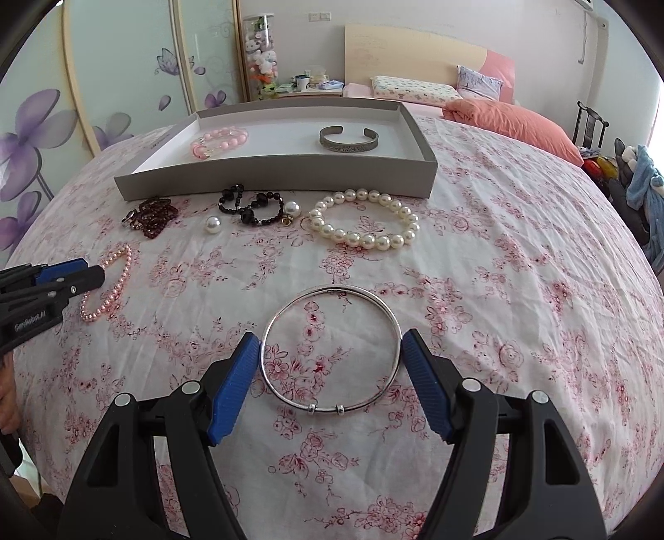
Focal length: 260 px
- Which is nearer to the camera, would you say: the pink floral cloth seen at (498, 270) or the grey tray seen at (282, 177)?
= pink floral cloth
- How long would a straight line from the pink floral cloth seen at (498, 270) to the bed seen at (498, 112) be (cm)? Roughly is fine. Leave out the unit.
= 116
- What's the depth to the loose pearl seen at (213, 225) (cm)? Roughly is fine. Leave out the unit.
= 17
- Tell me by how much the point at (122, 222) is farther from the camera than the point at (181, 347). In cm, please. Roughly is fine. Leave out the unit.
= 7
- the bed seen at (498, 112) or the point at (499, 223) nearer to camera
= point at (499, 223)
- camera distance: the point at (238, 192) less than the point at (198, 388)? True or false?
= False
- How far does the camera sit from the point at (325, 475) (cm)? Roughly is fine. Leave out the unit.
= 8
